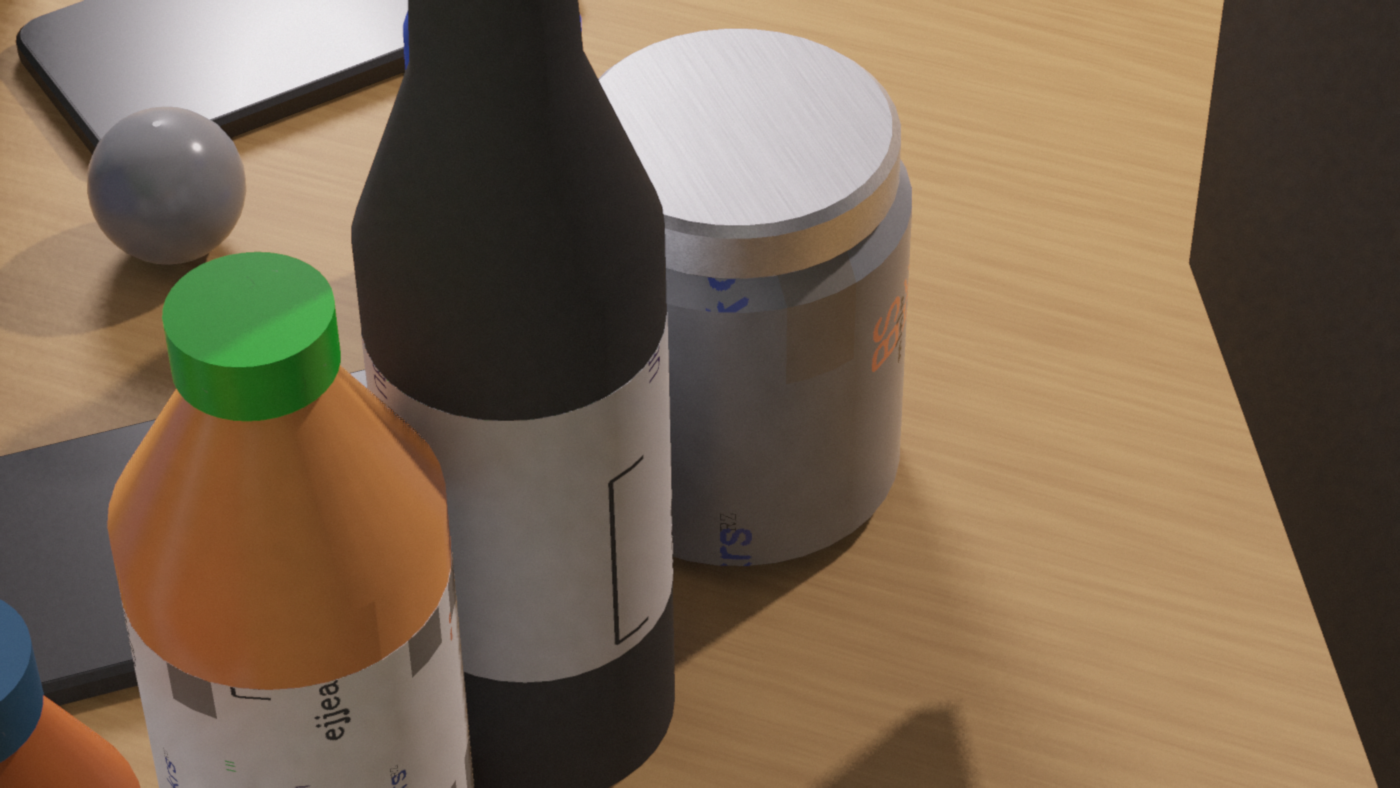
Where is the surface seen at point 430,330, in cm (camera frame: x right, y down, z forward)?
(-5.0, -1.2, 57.8)

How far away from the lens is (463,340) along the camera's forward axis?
57.7cm

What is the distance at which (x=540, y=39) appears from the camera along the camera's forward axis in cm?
55.0

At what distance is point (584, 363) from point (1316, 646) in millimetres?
207

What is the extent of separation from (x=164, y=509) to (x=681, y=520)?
173 millimetres

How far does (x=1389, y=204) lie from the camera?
1.740 ft

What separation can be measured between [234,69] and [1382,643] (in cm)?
40.0

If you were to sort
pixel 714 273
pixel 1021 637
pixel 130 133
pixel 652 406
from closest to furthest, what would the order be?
pixel 652 406
pixel 714 273
pixel 1021 637
pixel 130 133

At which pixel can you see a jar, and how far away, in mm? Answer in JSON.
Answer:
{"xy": [774, 285], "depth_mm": 658}

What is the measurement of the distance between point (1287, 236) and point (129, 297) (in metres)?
0.321

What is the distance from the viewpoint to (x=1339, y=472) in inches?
22.62

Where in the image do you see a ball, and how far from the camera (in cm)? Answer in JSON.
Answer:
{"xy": [166, 185], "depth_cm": 76.9}

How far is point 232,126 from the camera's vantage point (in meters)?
0.830

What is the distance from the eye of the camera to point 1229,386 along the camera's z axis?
762 mm

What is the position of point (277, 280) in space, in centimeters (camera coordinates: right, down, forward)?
(-7.4, -2.0, 54.9)

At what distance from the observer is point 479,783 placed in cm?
66.9

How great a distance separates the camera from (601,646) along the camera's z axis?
0.641 metres

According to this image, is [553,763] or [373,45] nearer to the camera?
[553,763]

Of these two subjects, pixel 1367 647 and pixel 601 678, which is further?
pixel 601 678
